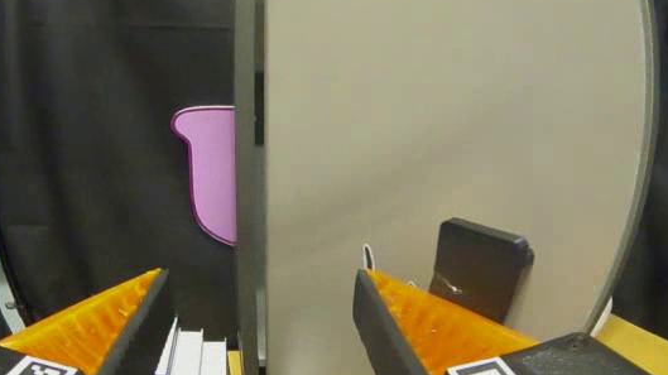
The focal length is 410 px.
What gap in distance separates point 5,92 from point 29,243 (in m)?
0.283

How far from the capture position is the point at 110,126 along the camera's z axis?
56.0 cm

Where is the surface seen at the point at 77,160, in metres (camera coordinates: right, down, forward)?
(-0.406, -0.029, 0.553)

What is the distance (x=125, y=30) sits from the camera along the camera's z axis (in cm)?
51.1

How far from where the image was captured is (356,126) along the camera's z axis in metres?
0.200

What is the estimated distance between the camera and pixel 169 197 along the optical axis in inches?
24.90

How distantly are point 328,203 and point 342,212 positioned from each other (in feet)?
0.044

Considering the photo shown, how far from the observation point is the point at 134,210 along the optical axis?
0.620m

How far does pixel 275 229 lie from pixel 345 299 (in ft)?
0.282

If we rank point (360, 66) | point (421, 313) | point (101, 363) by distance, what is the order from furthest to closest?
point (360, 66) → point (421, 313) → point (101, 363)

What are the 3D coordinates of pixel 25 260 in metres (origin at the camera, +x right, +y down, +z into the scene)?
(-0.495, 0.175, 0.527)

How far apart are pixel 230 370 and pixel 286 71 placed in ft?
1.477

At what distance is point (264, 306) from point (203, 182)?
1.198 feet

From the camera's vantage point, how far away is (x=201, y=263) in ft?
2.249

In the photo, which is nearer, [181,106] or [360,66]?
[360,66]

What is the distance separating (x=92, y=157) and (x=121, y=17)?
0.261 meters

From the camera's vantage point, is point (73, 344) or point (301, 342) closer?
point (73, 344)

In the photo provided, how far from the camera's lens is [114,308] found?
0.111 m

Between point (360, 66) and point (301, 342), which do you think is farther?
point (301, 342)

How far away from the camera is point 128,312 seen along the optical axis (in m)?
0.112

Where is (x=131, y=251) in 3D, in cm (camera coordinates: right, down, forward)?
(-34.3, 14.4, 64.1)

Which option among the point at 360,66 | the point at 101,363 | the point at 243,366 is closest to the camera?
the point at 101,363

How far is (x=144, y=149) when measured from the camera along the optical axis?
593 millimetres
